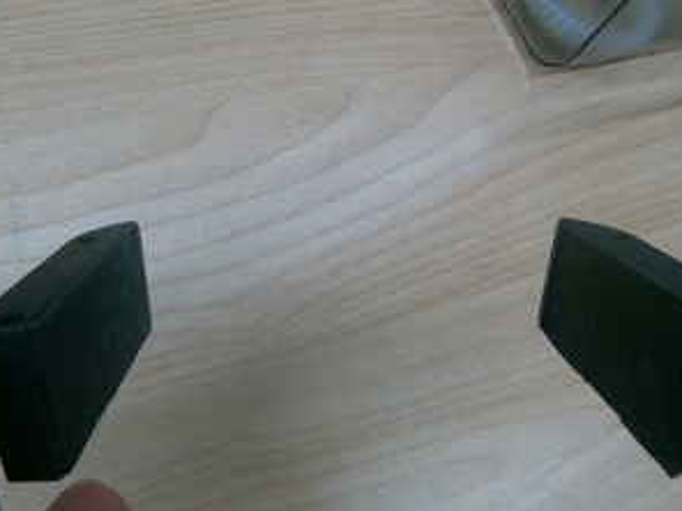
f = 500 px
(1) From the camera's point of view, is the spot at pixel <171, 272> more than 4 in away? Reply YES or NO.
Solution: YES
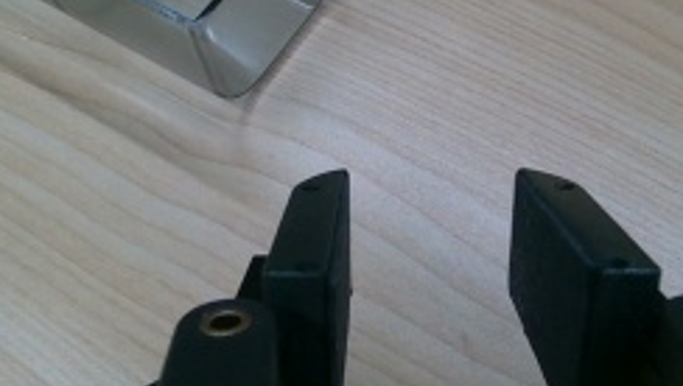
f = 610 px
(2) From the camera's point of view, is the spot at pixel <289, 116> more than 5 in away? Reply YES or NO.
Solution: YES
